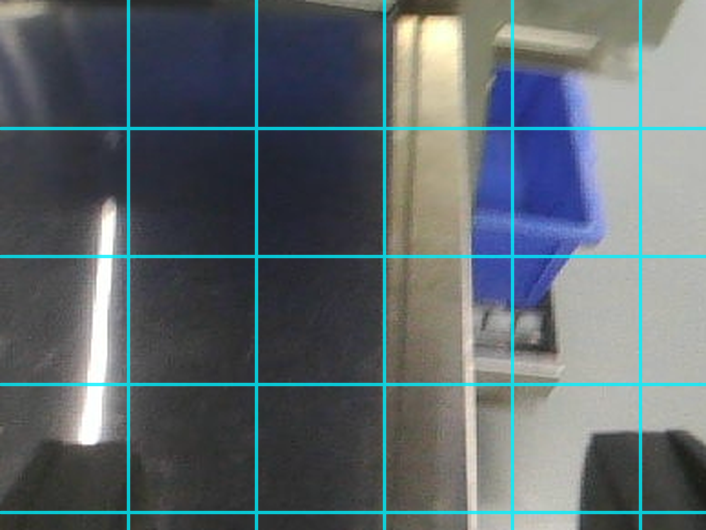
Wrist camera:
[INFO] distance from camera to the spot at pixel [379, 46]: 0.52 m.
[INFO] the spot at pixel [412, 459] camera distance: 0.36 m.
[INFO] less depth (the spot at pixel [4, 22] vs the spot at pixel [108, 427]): The spot at pixel [108, 427].
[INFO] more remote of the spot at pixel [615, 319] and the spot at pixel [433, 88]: The spot at pixel [615, 319].
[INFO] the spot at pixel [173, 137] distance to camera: 0.47 m.
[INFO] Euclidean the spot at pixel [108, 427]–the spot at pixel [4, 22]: 0.28 m.
